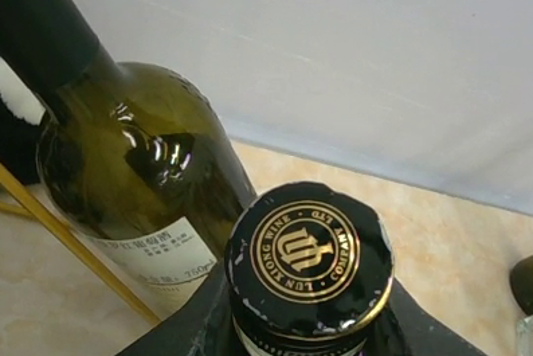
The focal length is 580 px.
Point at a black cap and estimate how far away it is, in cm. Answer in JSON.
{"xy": [309, 259], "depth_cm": 10.4}
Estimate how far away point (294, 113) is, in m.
0.510
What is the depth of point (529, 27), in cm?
47.1
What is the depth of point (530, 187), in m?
0.742
